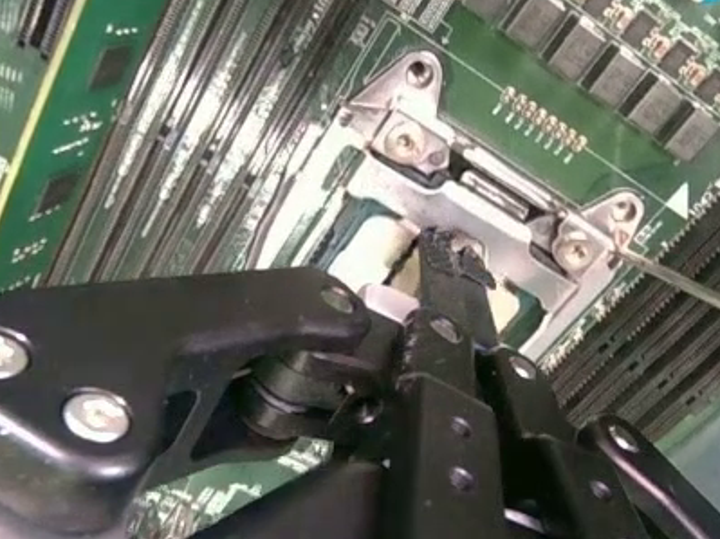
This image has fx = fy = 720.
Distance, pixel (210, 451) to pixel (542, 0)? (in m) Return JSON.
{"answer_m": 0.100}

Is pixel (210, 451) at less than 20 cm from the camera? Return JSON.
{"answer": true}

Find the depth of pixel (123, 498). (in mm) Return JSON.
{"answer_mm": 67}

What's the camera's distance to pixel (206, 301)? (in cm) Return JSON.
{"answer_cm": 9.6}

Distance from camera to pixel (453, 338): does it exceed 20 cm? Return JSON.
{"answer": false}

